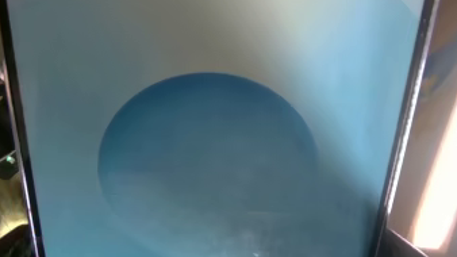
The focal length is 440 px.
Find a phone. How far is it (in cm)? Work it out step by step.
Pixel: (214, 27)
Edges: (14, 119), (409, 119)
Size in pixels = 409 - 14 = 395 px
True size ≈ 7.0 cm
Distance = focal length × true size / size in pixels = 440 × 7.0 / 395 = 7.8 cm
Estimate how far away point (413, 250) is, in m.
0.08
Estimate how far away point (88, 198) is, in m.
0.08
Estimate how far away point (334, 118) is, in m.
0.08
